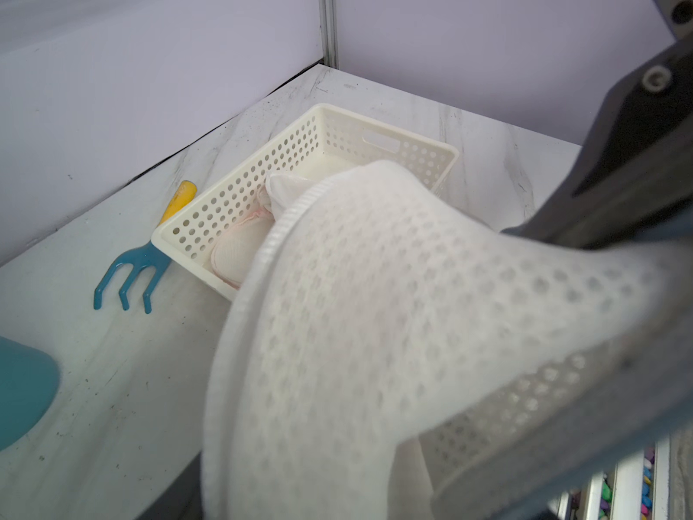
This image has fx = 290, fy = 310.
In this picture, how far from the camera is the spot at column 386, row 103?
65.3cm or so.
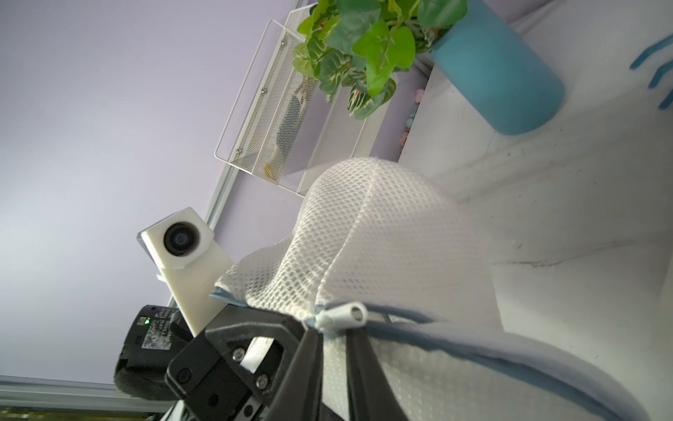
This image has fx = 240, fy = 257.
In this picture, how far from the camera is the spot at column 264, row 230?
60.5cm or so.
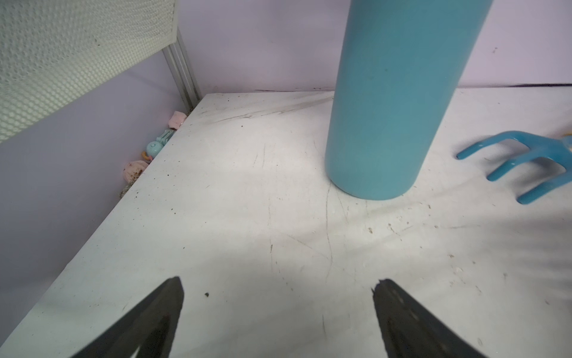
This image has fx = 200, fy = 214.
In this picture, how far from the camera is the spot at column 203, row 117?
37.3cm or so.
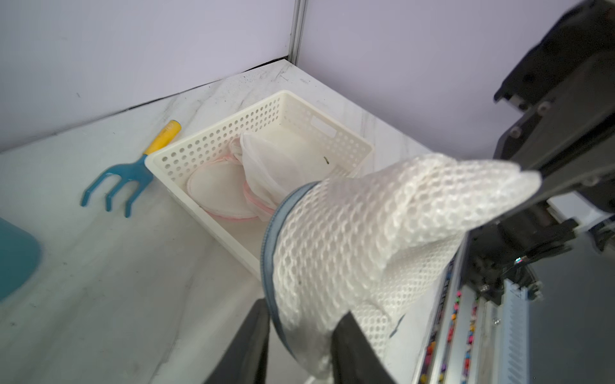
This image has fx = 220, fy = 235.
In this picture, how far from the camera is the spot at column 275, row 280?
8.3cm or so.
